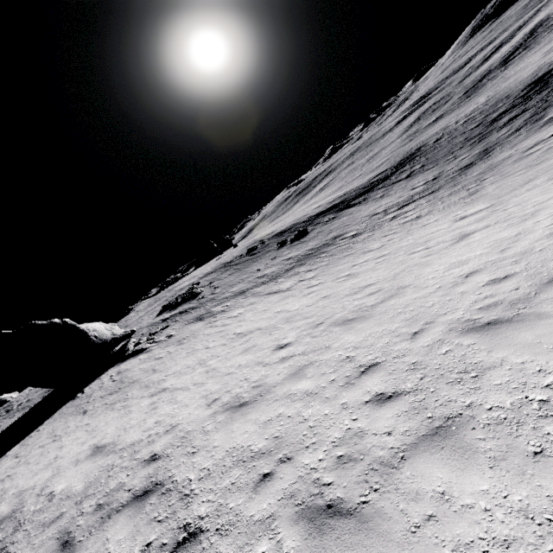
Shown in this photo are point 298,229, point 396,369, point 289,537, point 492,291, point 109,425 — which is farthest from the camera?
point 298,229

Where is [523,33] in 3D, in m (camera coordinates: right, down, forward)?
(46.53, -45.88, 52.16)

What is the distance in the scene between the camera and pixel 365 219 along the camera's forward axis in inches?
1062

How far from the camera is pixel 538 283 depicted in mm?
5484

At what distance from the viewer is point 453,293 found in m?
7.01

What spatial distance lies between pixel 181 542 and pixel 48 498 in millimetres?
6276

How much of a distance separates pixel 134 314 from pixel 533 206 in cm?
4824

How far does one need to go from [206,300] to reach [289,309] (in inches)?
580

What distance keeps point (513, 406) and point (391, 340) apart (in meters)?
2.97

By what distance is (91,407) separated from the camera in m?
13.8

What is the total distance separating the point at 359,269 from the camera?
14602mm

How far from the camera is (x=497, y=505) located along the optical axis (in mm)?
2639

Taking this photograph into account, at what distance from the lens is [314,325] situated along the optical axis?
10.1 metres

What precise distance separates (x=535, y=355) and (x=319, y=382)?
385cm

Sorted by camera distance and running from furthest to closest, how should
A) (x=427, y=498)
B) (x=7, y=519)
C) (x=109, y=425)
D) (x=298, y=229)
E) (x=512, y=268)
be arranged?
(x=298, y=229) > (x=109, y=425) > (x=7, y=519) > (x=512, y=268) > (x=427, y=498)

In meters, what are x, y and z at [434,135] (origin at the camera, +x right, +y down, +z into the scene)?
(22.14, -19.83, 38.81)

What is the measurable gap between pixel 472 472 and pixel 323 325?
6.64 metres

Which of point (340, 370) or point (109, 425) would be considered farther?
point (109, 425)

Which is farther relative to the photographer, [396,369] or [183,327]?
[183,327]

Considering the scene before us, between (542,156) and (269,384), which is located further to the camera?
(542,156)

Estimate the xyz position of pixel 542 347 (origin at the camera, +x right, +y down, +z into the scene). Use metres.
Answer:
(3.87, 1.04, 4.03)

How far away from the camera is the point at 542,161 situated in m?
14.6

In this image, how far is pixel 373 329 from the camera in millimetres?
7461
